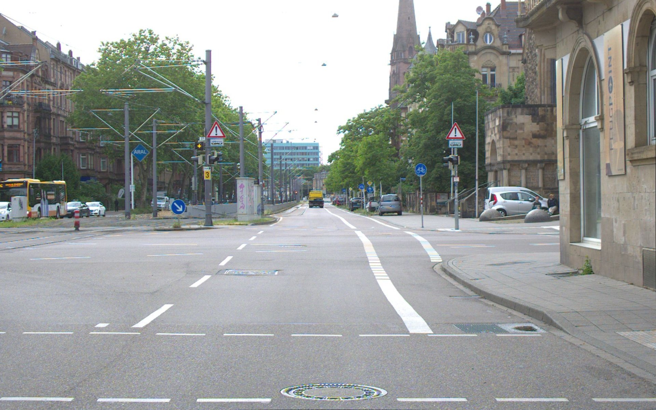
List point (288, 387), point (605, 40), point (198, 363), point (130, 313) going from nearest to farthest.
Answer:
point (288, 387) < point (198, 363) < point (130, 313) < point (605, 40)

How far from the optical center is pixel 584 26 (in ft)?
66.9

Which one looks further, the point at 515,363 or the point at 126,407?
the point at 515,363

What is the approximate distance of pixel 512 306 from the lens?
16.3m

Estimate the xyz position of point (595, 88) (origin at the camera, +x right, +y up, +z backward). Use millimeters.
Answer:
(4779, 1981, -20774)

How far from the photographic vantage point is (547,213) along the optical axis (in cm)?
5498

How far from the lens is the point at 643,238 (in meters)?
16.8

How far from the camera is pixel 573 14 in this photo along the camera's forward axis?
1973 centimetres

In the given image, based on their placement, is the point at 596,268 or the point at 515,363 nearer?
the point at 515,363

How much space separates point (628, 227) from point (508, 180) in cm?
6010

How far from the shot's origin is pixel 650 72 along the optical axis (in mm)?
16621

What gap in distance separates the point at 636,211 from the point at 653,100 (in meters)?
1.68

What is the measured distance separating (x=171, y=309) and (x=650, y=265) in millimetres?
6761

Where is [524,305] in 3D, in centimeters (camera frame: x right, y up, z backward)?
(263, -138, -1549)

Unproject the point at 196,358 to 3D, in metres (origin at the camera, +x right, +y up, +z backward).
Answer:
(-1.16, -1.40, -10.47)

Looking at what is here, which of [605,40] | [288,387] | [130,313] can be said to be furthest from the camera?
[605,40]

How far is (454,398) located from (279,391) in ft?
4.33

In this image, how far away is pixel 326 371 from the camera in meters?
9.71

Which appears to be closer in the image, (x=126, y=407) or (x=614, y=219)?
(x=126, y=407)

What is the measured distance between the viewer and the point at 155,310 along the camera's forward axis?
1499cm

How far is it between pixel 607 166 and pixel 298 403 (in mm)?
14047

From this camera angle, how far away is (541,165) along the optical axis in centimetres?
7236

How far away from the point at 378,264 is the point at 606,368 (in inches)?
611
